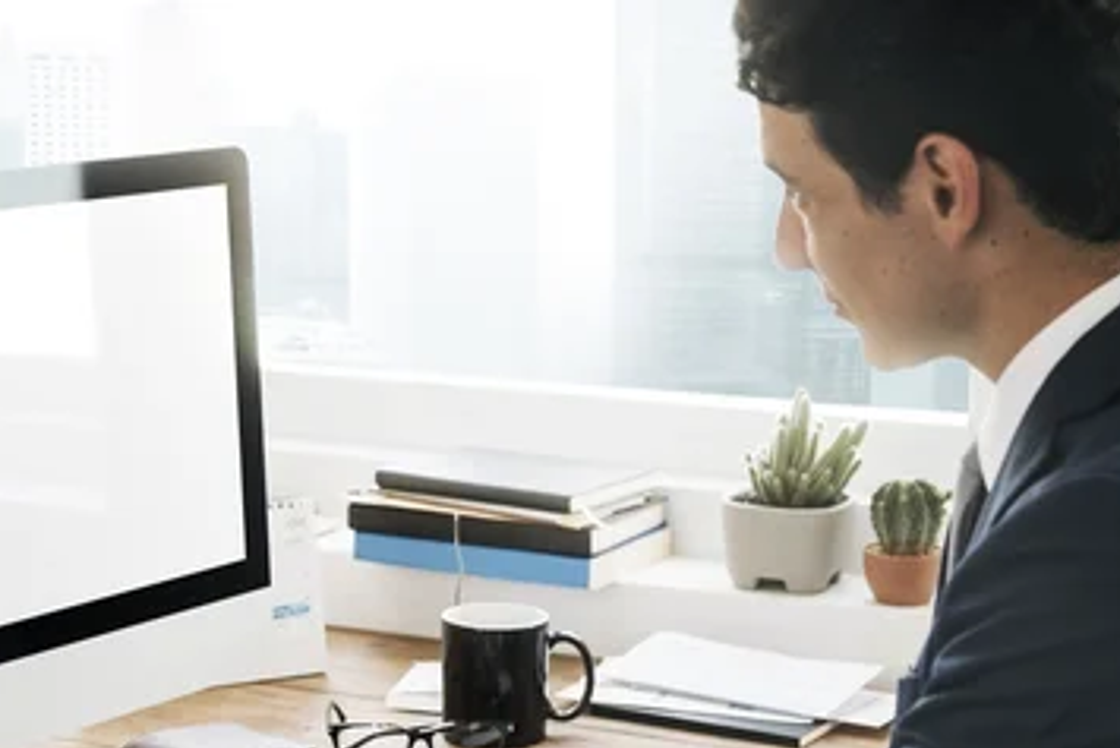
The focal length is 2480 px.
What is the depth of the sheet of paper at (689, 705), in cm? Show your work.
Opposite edges: (593, 691), (812, 726)
True span ≈ 20.3 cm
Apparent span = √((812 − 593)² + (726 − 691)²) = 222 px
Depth = focal length × true span / apparent span = 2480 × 20.3 / 222 = 226.8 cm
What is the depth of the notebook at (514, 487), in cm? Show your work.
Opposite edges: (383, 462), (640, 498)
True span ≈ 26.5 cm
Apparent span = √((640 − 383)² + (498 − 462)²) = 260 px
Depth = focal length × true span / apparent span = 2480 × 26.5 / 260 = 252.8 cm
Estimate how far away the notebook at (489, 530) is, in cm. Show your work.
Opposite edges: (348, 522), (663, 526)
True span ≈ 31.7 cm
Apparent span = √((663 − 348)² + (526 − 522)²) = 315 px
Depth = focal length × true span / apparent span = 2480 × 31.7 / 315 = 249.6 cm
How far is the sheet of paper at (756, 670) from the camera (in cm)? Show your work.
Opposite edges: (610, 658), (854, 699)
True span ≈ 23.3 cm
Apparent span = √((854 − 610)² + (699 − 658)²) = 247 px
Depth = focal length × true span / apparent span = 2480 × 23.3 / 247 = 233.9 cm
